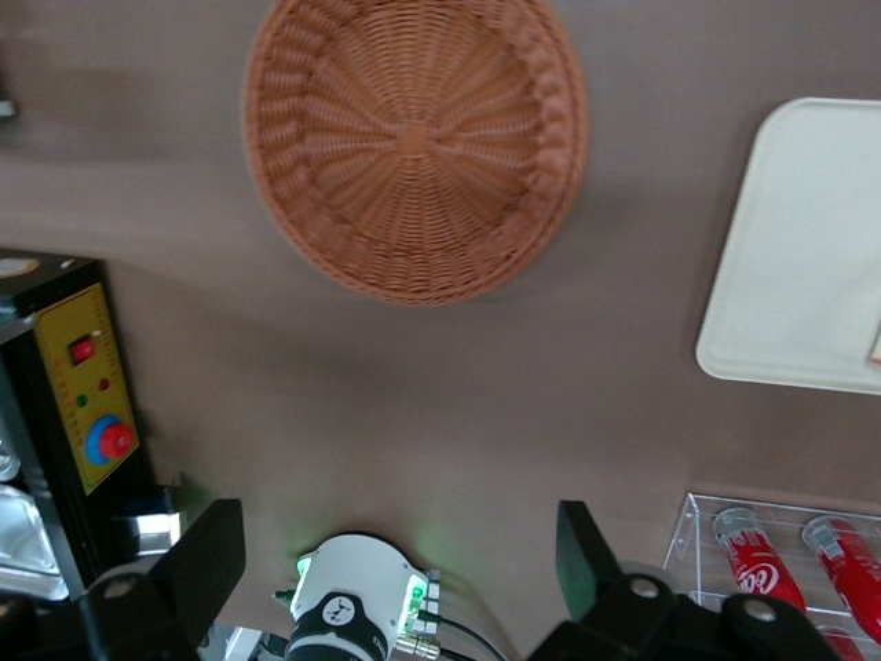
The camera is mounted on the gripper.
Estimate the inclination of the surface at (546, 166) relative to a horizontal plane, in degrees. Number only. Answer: 56
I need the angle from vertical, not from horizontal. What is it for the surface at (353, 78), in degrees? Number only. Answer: 90
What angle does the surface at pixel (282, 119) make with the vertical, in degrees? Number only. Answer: 34
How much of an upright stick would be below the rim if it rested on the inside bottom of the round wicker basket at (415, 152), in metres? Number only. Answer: 0.043
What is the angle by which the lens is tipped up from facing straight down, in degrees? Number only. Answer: 27
